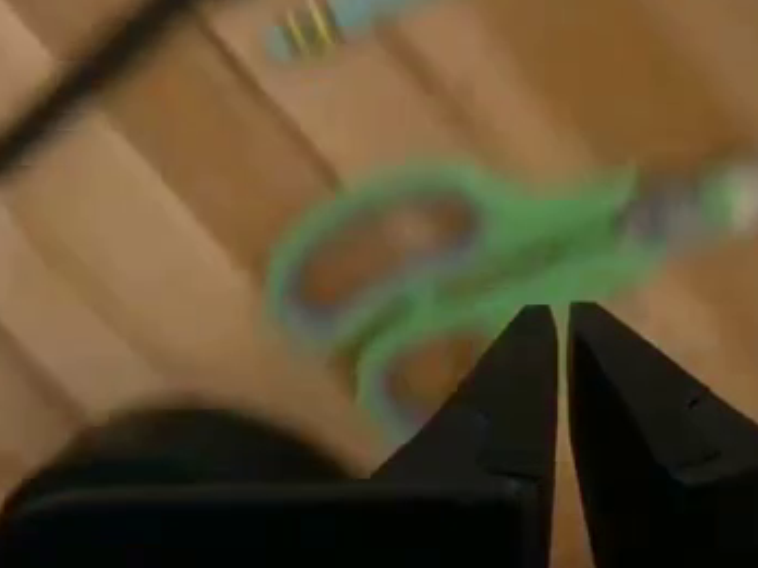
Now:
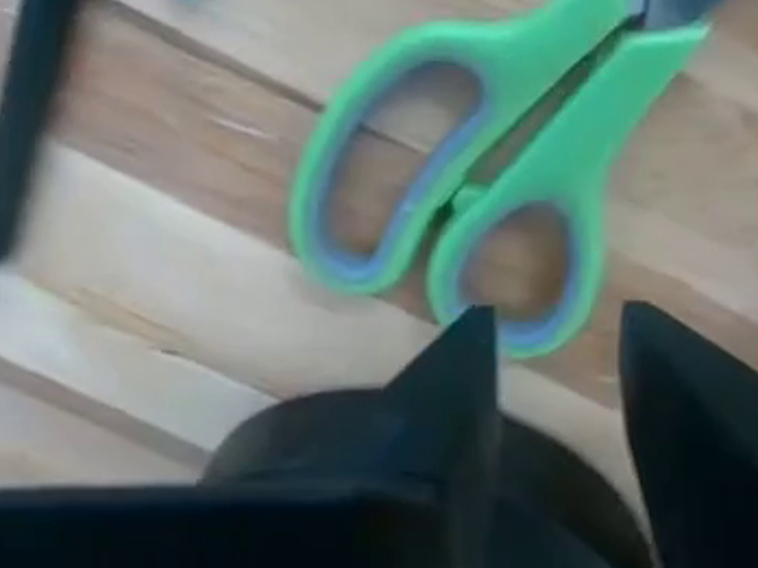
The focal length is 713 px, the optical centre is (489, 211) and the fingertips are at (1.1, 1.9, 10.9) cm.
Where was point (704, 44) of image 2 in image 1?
[652, 276]
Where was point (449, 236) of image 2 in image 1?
[395, 332]
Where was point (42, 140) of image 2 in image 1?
[84, 101]
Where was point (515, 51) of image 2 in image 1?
[513, 217]
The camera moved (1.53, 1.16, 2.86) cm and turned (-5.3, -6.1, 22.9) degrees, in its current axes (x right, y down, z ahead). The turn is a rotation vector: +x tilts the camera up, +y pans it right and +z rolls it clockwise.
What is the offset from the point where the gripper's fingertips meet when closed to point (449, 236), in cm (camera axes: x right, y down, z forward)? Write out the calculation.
In image 1: (395, 332)
Lens distortion: small
Without the rotation = (395, 332) rotated by (5.3, 6.1, -22.9) degrees = (511, 278)
Parallax in x = 511 - 449 = 62 px
Pixels from centre = 511 - 489 = 22 px
Depth = (focal length * move right - pixels from centre * move ahead) / parallax = (713 * 1.53 - 22 * 2.86) / 62 = (1090.89 - 62.92) / 62 = 1027.97 / 62 = 16.6 cm
Right of the camera = (x - centre x) * depth / focal length = (449 - 489) * 16.6 / 713 = -0.9 cm
Down from the camera = (y - centre y) * depth / focal length = (236 - 211) * 16.6 / 713 = 0.6 cm
From the fingertips = (right, down, depth) - fingertips = (-0.9, 0.6, 16.6) - (1.1, 1.9, 10.9) = (-2.0, -1.3, 5.7) cm
Between the fingers? no
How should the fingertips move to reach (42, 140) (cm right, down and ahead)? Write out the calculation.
In image 1: (84, 101)
Lens distortion: small
Without the rotation = (84, 101) rotated by (5.3, 6.1, -22.9) degrees = (152, 187)
Parallax in x = 152 - 42 = 110 px
Pixels from centre = 152 - 489 = -337 px
Depth = (focal length * move right - pixels from centre * move ahead) / parallax = (713 * 1.53 - (-337) * 2.86) / 110 = (1090.89 - (-963.82)) / 110 = 2054.71 / 110 = 18.7 cm
Right of the camera = (x - centre x) * depth / focal length = (42 - 489) * 18.7 / 713 = -11.7 cm
Down from the camera = (y - centre y) * depth / focal length = (140 - 211) * 18.7 / 713 = -1.9 cm
From the fingertips = (right, down, depth) - fingertips = (-11.7, -1.9, 18.7) - (1.1, 1.9, 10.9) = (-12.8, -3.8, 7.8) cm
Between the fingers? no
